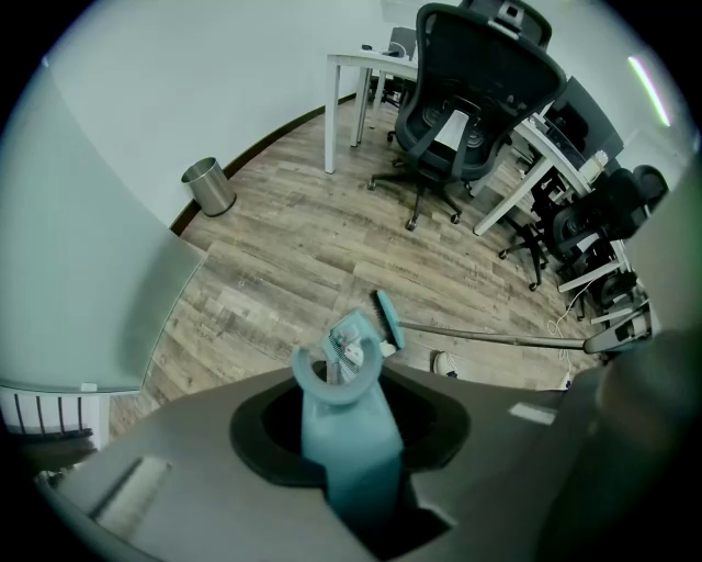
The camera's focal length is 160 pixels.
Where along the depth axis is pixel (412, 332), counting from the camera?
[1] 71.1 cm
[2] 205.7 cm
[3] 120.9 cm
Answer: 1
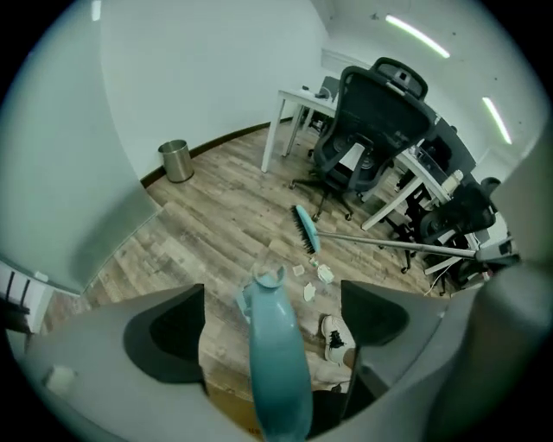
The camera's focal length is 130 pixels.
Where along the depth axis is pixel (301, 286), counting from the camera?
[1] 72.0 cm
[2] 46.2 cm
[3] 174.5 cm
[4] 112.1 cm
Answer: 1
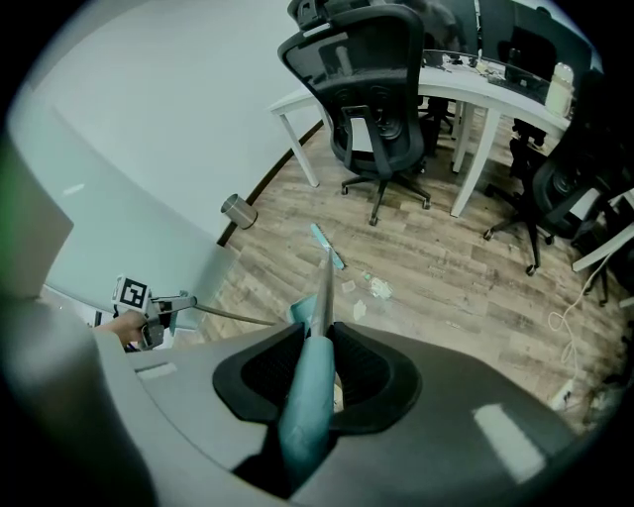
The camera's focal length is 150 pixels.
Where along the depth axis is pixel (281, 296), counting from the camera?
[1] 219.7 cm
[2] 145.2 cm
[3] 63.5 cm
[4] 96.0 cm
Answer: 4
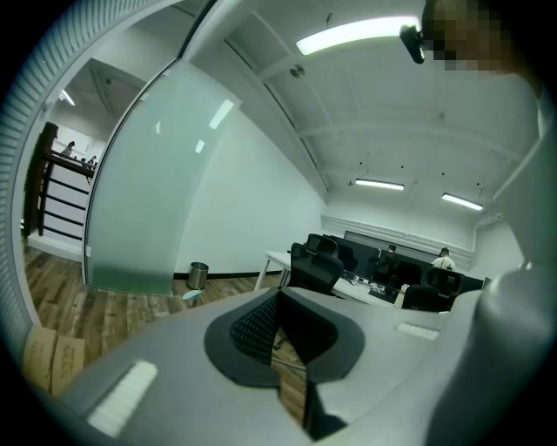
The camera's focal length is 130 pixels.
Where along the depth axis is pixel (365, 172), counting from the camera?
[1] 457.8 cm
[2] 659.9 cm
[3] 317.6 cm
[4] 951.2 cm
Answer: 3
